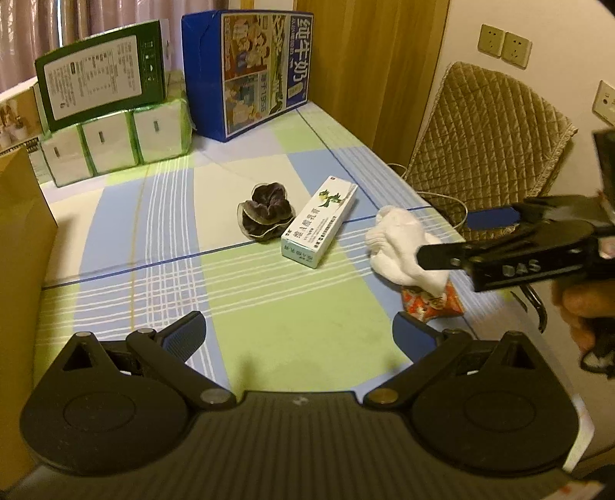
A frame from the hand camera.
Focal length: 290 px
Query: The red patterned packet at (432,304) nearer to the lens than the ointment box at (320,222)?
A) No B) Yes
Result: B
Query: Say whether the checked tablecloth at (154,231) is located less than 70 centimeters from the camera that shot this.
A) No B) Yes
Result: B
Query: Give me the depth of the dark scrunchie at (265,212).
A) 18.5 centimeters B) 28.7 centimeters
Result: B
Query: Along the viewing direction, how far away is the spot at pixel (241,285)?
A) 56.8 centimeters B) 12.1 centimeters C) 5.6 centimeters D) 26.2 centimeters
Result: D
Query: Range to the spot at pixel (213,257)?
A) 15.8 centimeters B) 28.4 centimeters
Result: B
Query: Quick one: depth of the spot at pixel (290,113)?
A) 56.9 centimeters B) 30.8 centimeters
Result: A
